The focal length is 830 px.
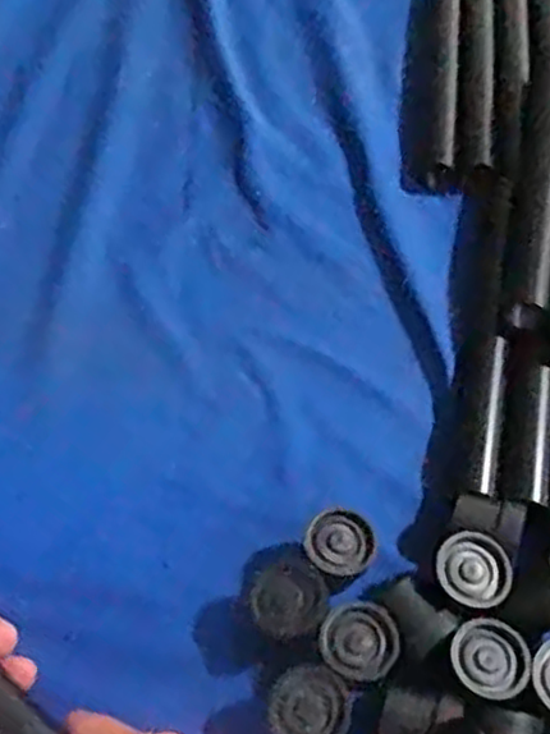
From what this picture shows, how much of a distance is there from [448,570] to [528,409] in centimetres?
11.1

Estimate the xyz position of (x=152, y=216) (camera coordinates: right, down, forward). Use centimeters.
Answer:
(-7.8, -9.5, 52.9)

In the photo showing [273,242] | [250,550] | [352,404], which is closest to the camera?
[250,550]

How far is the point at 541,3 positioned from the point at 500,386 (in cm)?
32.9

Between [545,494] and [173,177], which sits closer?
[545,494]

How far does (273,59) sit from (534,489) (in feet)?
1.156

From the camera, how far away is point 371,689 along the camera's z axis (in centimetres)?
36.1

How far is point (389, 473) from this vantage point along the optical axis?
443 mm

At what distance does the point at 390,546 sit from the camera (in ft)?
1.378

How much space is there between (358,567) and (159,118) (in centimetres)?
34.0

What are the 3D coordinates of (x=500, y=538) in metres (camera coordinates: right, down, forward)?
(0.108, 0.082, 0.393)

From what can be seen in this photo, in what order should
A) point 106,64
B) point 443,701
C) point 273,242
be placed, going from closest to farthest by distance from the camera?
point 443,701, point 273,242, point 106,64

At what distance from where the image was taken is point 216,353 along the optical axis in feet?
1.598

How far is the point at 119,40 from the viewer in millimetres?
613

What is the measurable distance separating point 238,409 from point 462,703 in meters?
0.194

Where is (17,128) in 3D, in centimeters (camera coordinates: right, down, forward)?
(-17.6, -16.2, 56.8)

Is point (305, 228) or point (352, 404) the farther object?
point (305, 228)

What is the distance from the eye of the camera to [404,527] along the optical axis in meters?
0.427

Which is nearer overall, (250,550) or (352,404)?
(250,550)

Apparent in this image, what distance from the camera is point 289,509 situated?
17.03 inches

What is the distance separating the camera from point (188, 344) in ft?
1.606

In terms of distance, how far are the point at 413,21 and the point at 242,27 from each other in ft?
0.430

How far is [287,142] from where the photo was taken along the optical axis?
553mm
